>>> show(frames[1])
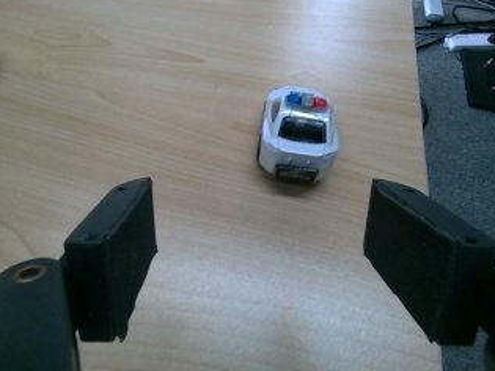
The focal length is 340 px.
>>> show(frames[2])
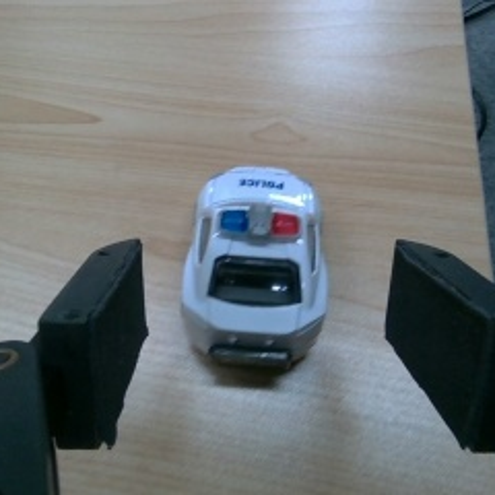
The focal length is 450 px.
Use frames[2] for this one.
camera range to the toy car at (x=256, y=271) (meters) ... 0.117
